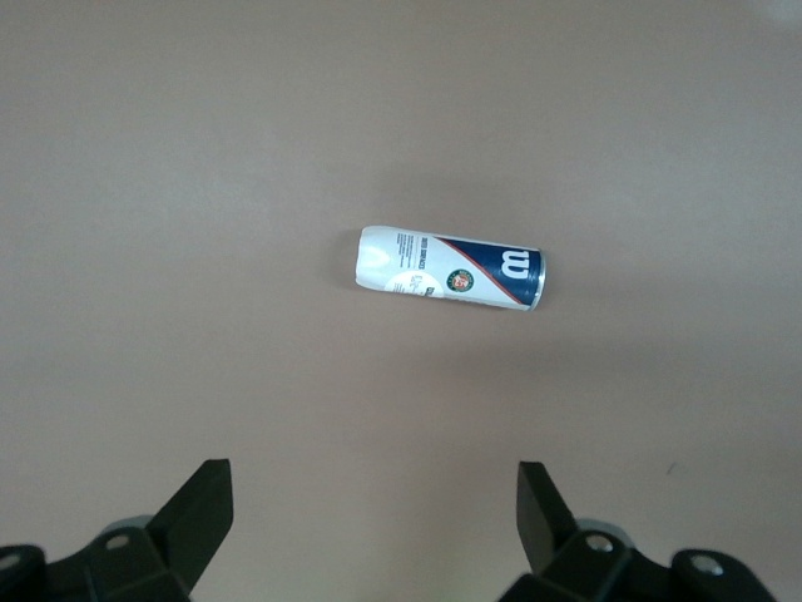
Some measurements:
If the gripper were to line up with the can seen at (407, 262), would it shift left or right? Easy: right.
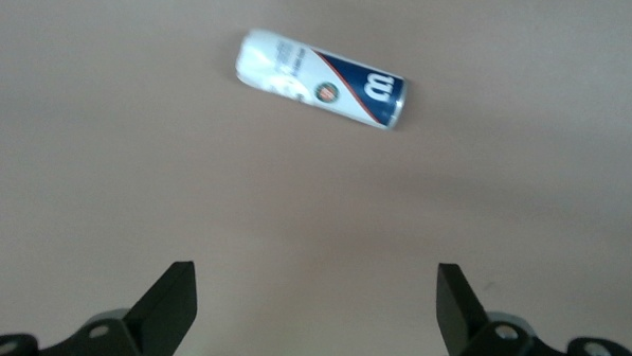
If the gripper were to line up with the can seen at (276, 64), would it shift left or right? Easy: left.
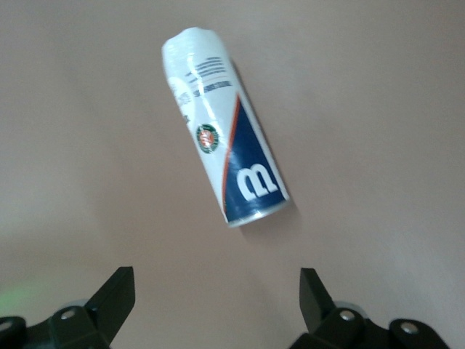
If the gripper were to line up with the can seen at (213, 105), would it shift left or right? Easy: left.
